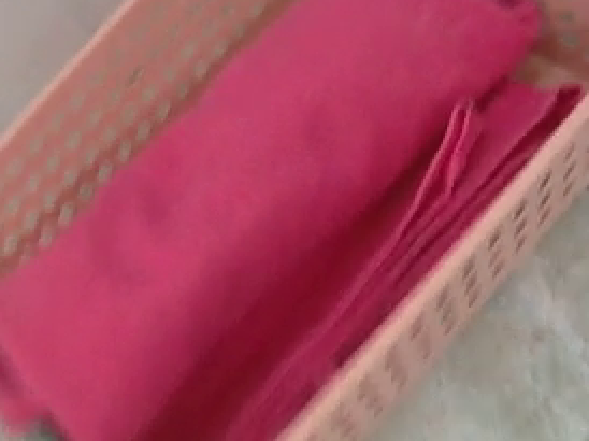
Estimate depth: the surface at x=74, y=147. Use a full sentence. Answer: The distance from the camera to the surface at x=74, y=147 is 16.5 in.
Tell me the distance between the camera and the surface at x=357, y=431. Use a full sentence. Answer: The surface at x=357, y=431 lies at roughly 13.2 in from the camera.
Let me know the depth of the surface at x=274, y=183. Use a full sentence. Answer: The z-distance from the camera to the surface at x=274, y=183 is 12.8 in.
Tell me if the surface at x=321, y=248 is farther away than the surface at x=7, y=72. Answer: no
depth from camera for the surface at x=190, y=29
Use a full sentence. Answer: Along the camera's viewing axis, the surface at x=190, y=29 is 17.1 in out.
